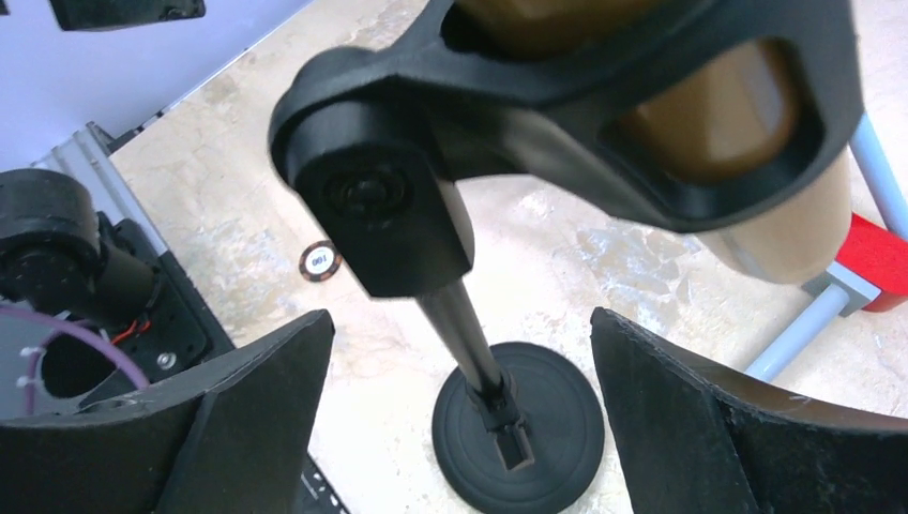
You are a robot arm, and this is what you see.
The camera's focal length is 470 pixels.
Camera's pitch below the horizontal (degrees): 60
